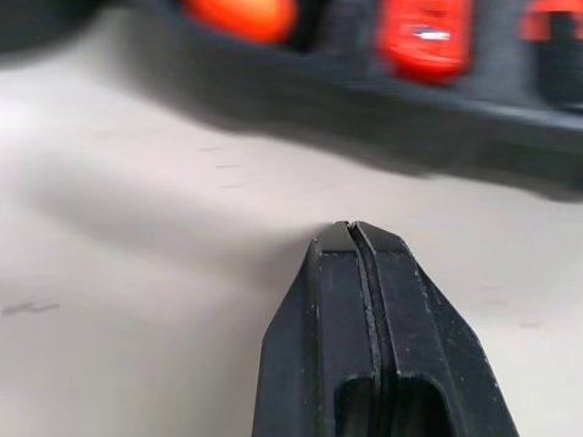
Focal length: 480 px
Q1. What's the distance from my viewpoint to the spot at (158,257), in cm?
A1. It's 10.2 centimeters away.

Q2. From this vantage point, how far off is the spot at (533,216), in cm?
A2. About 10.9 centimeters from the camera.

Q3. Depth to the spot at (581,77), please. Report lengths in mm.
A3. I'd say 99 millimeters.

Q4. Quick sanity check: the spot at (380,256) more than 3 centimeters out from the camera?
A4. yep

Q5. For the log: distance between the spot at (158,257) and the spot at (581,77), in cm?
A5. Estimated: 9.8 centimeters.

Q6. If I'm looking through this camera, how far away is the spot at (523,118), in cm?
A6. 9.0 centimeters.

